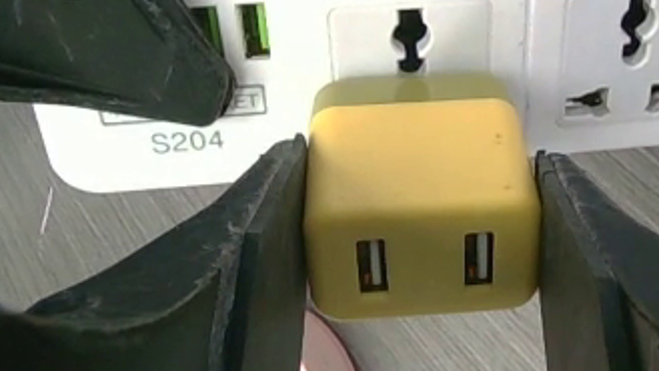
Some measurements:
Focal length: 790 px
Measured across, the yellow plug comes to 1.5 inches.
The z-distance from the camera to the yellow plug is 5.0 inches.
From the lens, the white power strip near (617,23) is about 6.5 inches away.
